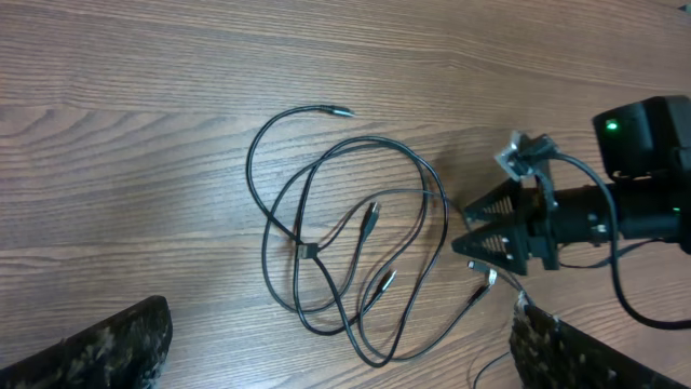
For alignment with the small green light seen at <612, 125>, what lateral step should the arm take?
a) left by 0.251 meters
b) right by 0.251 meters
b)
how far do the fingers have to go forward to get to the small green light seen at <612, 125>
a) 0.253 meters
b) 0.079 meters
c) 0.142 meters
a)
